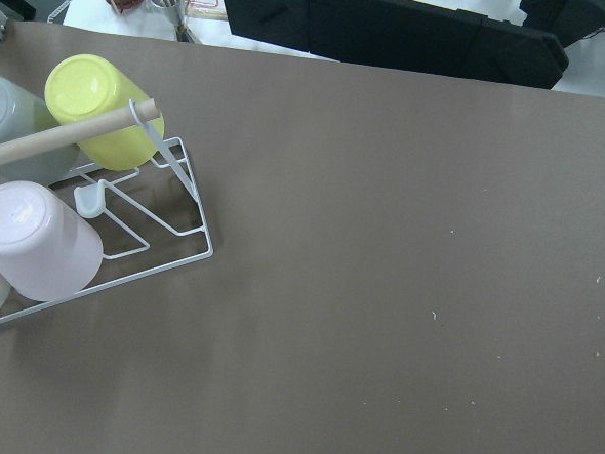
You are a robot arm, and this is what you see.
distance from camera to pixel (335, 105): 519 millimetres
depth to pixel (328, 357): 447 millimetres
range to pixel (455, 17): 490 millimetres
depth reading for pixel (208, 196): 493 millimetres
